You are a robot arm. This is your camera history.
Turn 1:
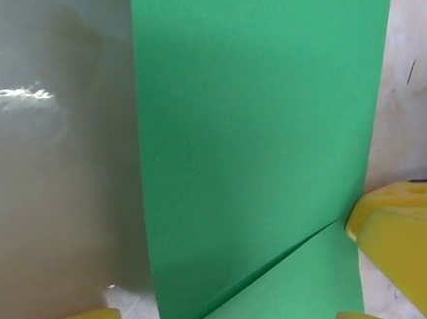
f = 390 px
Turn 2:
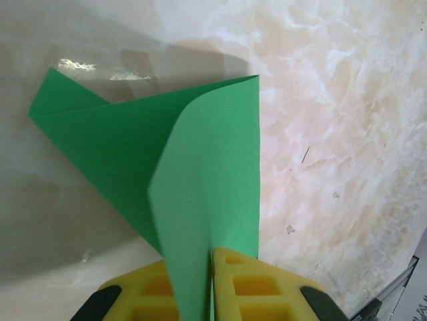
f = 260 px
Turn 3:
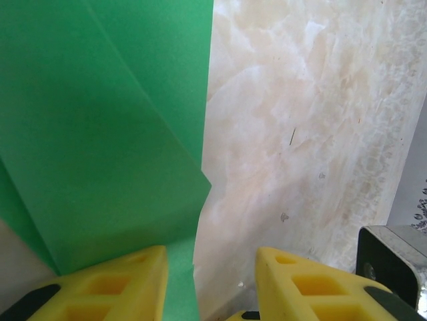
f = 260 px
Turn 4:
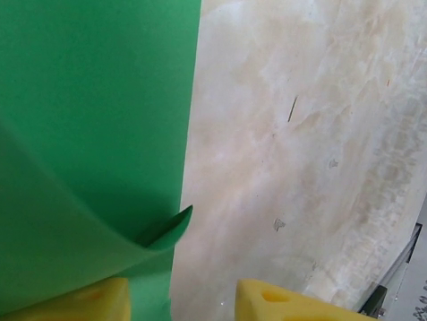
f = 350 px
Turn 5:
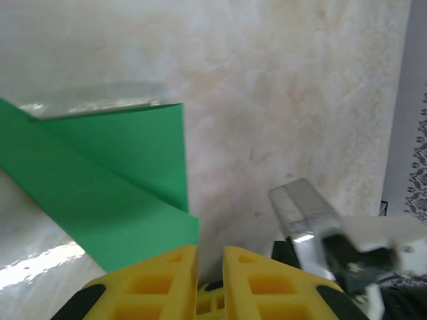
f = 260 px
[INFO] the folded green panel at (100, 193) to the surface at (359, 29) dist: 14 in
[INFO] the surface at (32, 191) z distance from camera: 4 in
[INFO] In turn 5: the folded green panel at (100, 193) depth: 5 in
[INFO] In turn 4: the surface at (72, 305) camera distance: 3 in
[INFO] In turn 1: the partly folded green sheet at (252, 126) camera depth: 4 in
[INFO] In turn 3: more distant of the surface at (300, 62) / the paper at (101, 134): the surface at (300, 62)
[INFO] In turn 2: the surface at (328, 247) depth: 9 in
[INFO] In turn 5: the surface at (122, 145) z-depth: 5 in
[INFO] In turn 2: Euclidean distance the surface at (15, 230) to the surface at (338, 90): 6 in
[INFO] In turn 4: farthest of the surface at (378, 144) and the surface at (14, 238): the surface at (378, 144)
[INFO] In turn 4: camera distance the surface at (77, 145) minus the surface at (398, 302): -24 in
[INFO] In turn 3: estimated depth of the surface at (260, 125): 5 in
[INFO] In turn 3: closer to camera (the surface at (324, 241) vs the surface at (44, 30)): the surface at (44, 30)
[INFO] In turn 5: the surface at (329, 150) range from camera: 12 in
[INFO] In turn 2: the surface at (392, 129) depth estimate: 9 in
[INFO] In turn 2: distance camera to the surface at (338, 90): 6 in
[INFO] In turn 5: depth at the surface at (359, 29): 12 in
